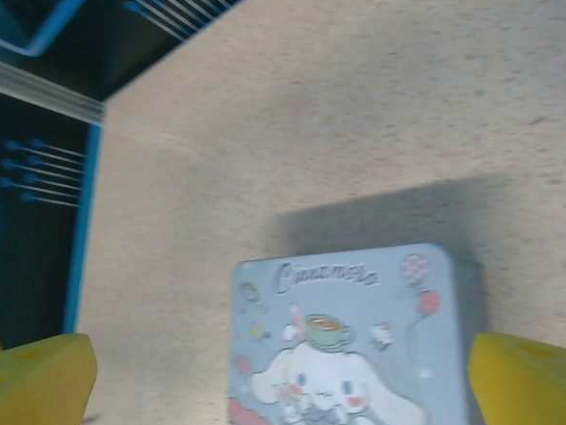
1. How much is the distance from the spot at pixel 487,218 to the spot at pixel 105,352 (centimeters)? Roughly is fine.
around 56 cm
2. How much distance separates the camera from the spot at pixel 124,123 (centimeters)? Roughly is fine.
around 69 cm
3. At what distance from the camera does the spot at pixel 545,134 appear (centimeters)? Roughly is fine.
around 25 cm
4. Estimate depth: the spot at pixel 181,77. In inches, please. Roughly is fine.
around 23 in
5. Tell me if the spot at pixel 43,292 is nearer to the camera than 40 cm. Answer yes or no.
no
